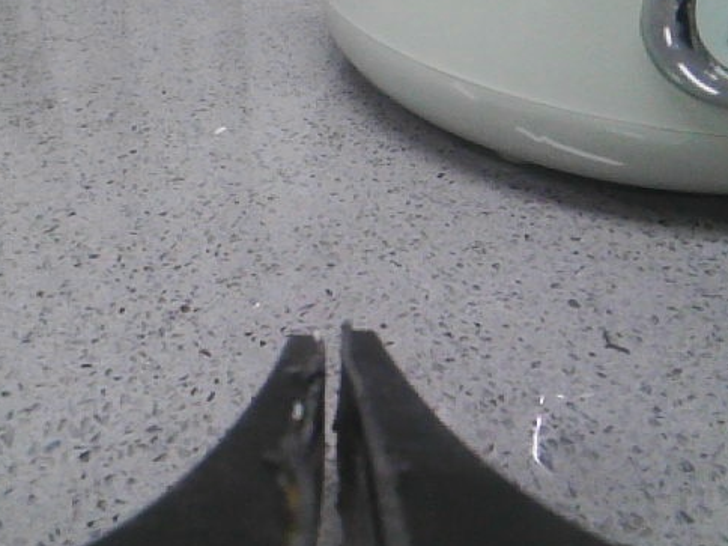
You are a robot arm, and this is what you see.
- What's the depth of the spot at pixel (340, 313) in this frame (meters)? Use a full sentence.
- The camera is separated from the spot at pixel (340, 313) by 0.203 meters.
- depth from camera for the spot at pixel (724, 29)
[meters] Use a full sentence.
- In this image, the depth of the spot at pixel (724, 29) is roughly 0.189 meters.
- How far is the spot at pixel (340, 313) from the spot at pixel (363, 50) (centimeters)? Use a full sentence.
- The real-world distance between the spot at pixel (340, 313) and the spot at pixel (363, 50) is approximately 10.7 centimeters.
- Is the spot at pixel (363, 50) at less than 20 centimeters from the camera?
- No.
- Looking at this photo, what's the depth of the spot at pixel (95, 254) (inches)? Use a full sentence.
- The spot at pixel (95, 254) sits 8.4 inches from the camera.
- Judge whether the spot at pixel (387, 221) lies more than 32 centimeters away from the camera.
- No.
